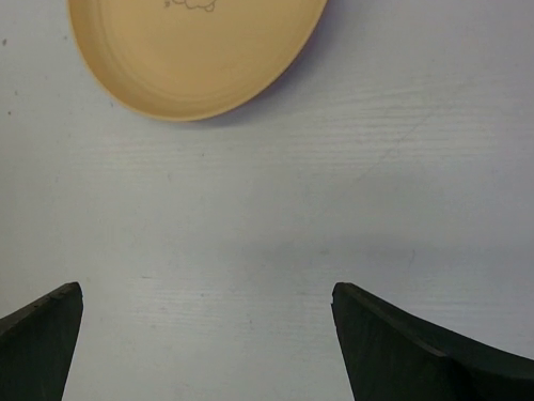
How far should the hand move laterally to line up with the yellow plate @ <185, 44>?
Left by 14 millimetres
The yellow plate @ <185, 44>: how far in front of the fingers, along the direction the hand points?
~218 millimetres
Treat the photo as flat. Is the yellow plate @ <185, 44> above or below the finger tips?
Above
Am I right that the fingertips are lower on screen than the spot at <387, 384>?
No
